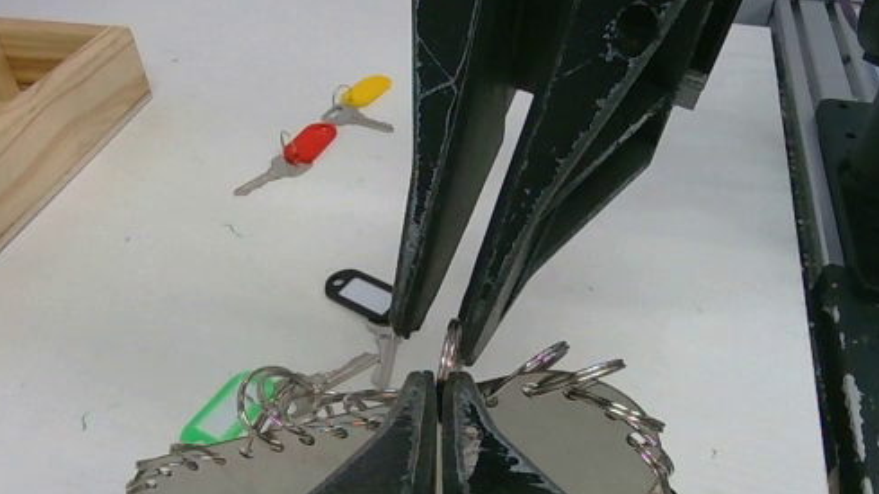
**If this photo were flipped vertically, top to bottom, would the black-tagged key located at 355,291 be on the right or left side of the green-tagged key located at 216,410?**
right

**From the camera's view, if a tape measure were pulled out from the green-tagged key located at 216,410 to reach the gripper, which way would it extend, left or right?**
right

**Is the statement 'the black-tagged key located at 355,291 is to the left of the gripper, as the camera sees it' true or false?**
true

